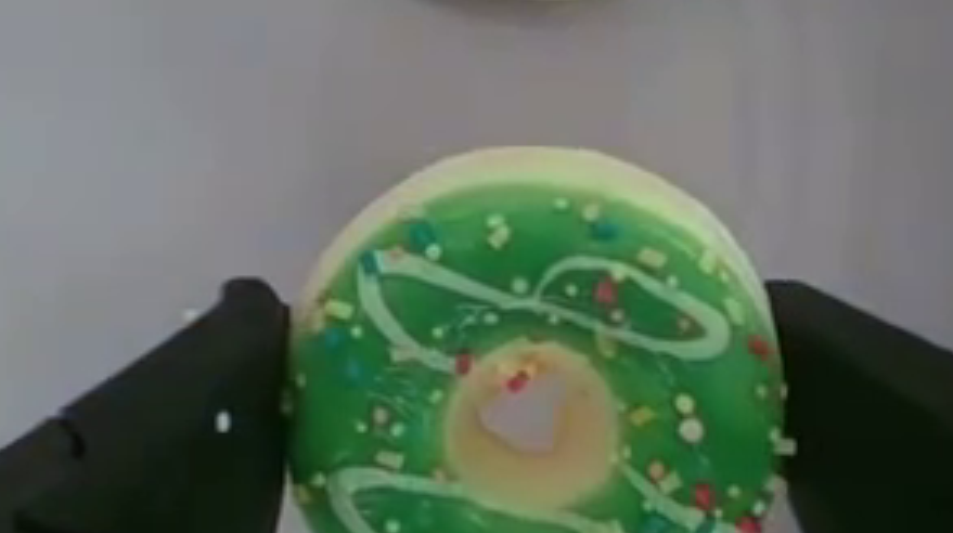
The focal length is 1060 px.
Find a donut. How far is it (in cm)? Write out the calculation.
Pixel: (535, 398)
Edge pixels: (290, 452), (779, 363)
Span in the image = √((779 - 290)² + (452 - 363)²) = 497 px
Real span ≈ 4.1 cm
Distance = focal length · real span / span in the image = 1060 · 4.1 / 497 = 8.7 cm
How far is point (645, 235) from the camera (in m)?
0.08
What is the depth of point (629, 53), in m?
0.12
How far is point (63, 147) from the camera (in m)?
0.12
